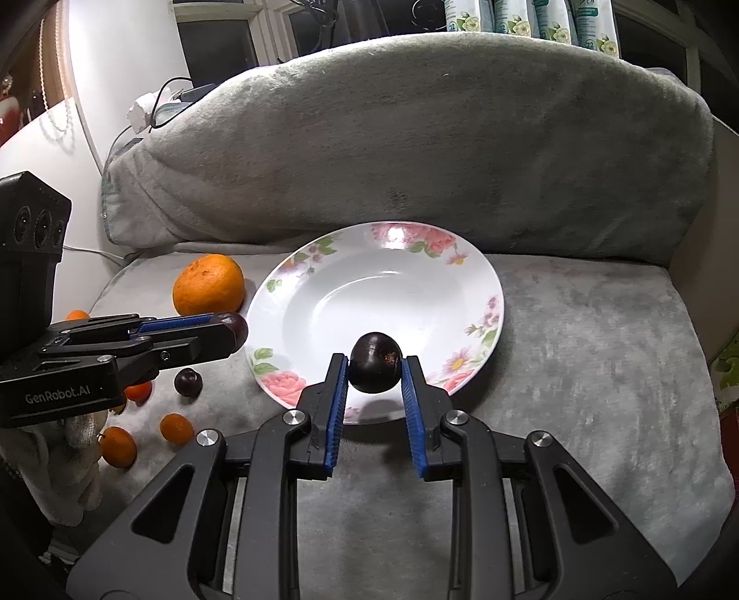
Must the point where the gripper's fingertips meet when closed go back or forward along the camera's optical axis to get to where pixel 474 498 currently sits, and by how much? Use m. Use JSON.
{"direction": "back", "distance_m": 0.081}

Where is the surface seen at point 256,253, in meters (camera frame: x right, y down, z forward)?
(-0.140, -0.046, 0.323)

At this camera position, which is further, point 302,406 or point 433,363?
point 433,363

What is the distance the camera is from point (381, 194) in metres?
0.233

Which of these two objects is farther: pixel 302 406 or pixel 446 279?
pixel 446 279

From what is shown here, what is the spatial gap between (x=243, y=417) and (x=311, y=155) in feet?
0.689

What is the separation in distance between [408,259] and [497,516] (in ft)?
0.682

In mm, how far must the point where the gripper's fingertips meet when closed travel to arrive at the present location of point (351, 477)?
68

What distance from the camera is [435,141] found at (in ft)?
0.621

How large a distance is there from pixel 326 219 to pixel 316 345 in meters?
0.123

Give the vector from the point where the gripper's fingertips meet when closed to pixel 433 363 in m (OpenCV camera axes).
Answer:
(0.035, 0.006, 0.032)

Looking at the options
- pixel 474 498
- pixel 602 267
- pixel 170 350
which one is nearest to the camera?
pixel 474 498

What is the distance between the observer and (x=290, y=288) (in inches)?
8.95

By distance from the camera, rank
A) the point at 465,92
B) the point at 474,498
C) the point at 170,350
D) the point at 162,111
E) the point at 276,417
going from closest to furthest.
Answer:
the point at 474,498 < the point at 276,417 < the point at 170,350 < the point at 465,92 < the point at 162,111

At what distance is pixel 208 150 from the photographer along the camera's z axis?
0.739 feet

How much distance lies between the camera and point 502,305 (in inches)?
6.31

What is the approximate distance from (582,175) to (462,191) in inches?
4.16

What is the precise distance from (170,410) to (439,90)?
32.7cm

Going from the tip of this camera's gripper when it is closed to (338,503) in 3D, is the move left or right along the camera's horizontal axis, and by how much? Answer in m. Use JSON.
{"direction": "left", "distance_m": 0.019}

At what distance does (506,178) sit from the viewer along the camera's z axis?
195 millimetres

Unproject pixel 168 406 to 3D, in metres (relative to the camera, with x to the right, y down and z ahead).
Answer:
(-0.173, 0.098, 0.182)

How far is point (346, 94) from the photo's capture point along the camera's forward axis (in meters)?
0.176

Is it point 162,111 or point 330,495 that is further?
point 162,111

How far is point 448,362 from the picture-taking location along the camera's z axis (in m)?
0.155

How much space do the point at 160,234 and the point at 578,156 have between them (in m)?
0.544

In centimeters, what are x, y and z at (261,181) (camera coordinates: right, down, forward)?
(-10.4, -10.4, 24.0)

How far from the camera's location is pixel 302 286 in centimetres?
23.2
